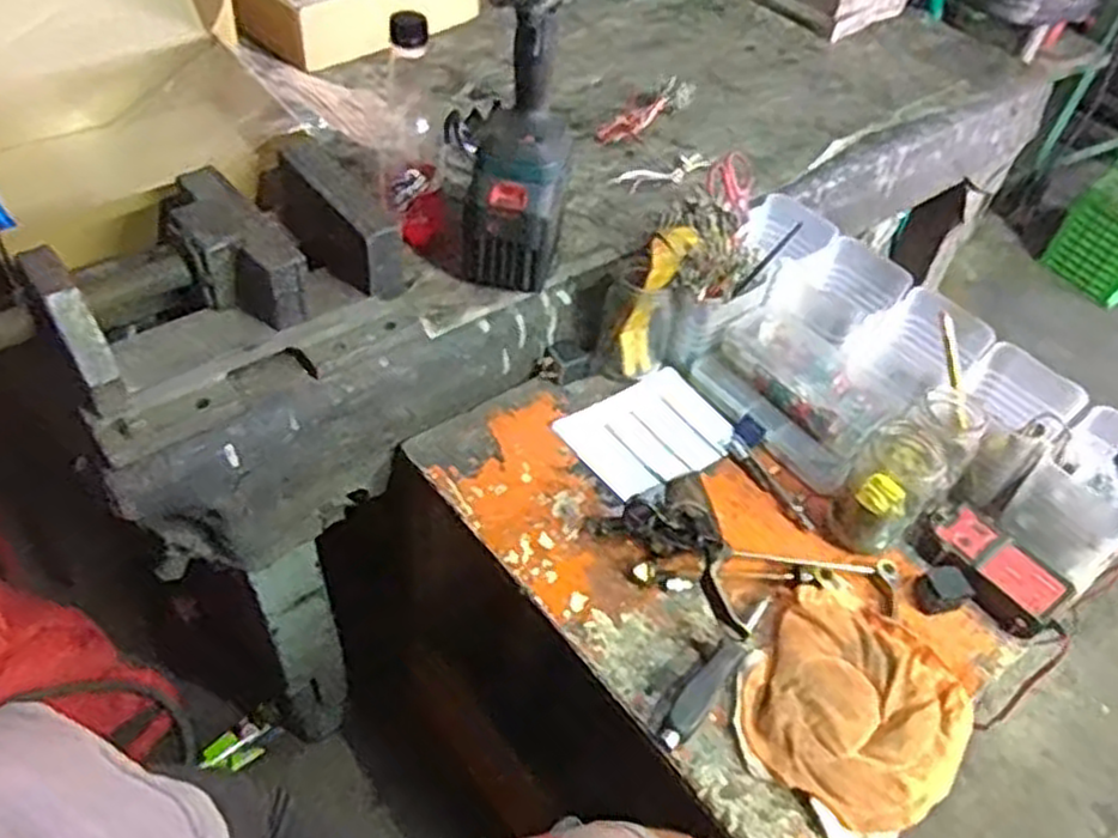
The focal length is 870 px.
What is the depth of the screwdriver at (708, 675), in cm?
61.4
